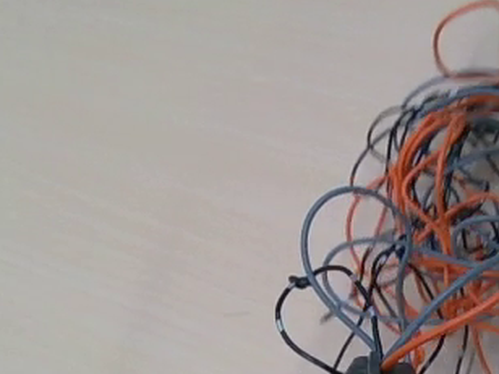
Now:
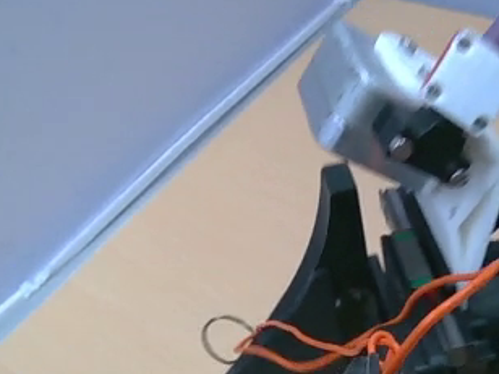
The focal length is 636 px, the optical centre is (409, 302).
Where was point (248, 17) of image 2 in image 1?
out of view
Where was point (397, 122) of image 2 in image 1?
moved
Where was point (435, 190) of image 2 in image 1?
moved
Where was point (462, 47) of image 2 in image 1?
moved
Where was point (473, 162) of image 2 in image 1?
moved
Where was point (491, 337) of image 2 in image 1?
moved
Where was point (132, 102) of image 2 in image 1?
out of view
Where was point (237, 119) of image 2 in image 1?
out of view
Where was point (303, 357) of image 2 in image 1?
moved
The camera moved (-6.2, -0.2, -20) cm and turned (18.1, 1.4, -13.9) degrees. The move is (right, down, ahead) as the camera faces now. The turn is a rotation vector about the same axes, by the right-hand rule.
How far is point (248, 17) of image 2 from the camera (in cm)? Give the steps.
Match in image 1: out of view, so can't triangulate
Depth ≈ 71.4 cm
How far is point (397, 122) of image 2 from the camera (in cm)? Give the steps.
Match in image 1: it moved, so can't triangulate
Depth ≈ 16.8 cm
